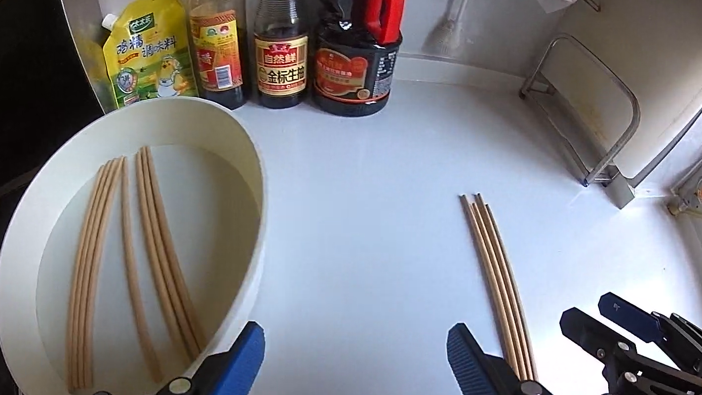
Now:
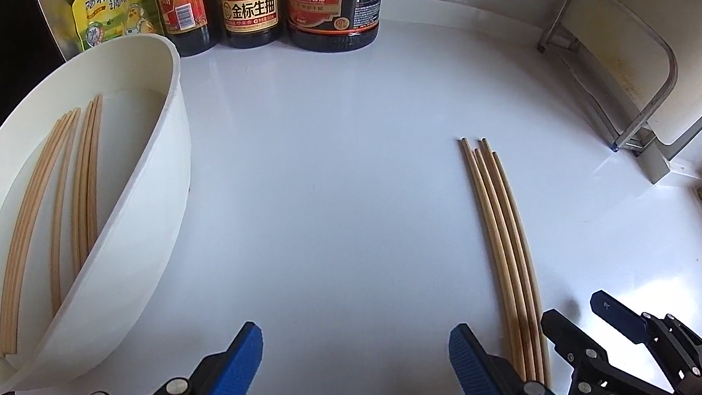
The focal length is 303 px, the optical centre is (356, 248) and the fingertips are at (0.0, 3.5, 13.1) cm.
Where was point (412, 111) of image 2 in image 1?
[422, 172]
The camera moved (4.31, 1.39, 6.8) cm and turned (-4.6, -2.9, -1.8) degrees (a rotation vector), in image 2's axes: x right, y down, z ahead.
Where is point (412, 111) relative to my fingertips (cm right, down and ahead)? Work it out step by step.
In image 1: (422, 172)
Lens distortion: too large to triangulate
Depth ≈ 23.7 cm
Right of the camera ≈ 4.8 cm
Down from the camera ≈ -11.6 cm
Offset = (right, down, depth) − fingertips = (4.8, -11.6, 23.7) − (0.0, 3.5, 13.1) = (4.8, -15.1, 10.6) cm
Between the fingers? no
